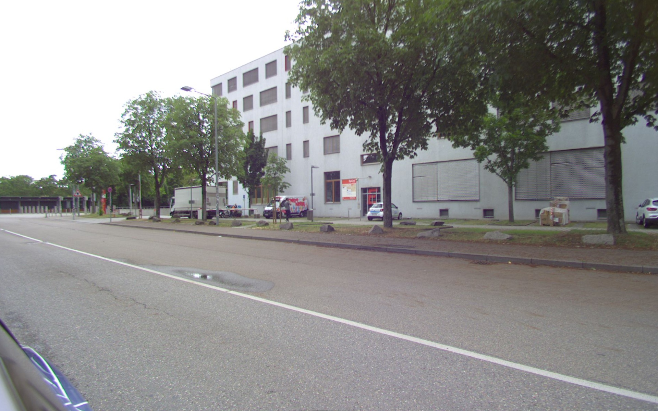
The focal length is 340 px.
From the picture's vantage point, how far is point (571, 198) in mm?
23919

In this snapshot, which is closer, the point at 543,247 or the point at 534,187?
the point at 543,247

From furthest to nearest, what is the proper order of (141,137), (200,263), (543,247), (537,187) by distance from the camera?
(141,137)
(537,187)
(543,247)
(200,263)

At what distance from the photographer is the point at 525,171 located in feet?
84.1

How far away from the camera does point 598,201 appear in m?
22.9

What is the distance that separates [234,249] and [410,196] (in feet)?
73.8

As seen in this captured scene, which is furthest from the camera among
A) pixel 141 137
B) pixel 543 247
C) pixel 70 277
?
pixel 141 137

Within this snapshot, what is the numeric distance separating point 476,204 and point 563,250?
64.5 ft

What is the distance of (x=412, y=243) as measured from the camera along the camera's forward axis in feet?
38.6

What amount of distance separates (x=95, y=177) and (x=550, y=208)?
4504cm

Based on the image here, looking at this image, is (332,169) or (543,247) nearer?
(543,247)

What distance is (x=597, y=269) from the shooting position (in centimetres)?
732

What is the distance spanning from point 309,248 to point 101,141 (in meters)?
50.1

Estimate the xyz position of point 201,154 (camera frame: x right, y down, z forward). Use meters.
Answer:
(-8.89, -3.51, 24.76)

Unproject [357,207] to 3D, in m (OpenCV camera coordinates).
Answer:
(3.46, 0.32, 35.40)

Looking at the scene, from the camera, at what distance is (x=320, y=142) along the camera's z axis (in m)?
38.6

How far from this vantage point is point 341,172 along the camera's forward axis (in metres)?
36.6

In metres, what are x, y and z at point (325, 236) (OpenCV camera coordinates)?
(0.05, 1.34, 14.52)

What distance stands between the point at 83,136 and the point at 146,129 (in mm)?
26559

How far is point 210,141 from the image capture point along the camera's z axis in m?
25.9

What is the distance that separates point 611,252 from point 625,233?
93.7 inches

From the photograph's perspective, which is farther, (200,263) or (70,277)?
(200,263)

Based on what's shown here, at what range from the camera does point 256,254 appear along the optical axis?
10.8 metres
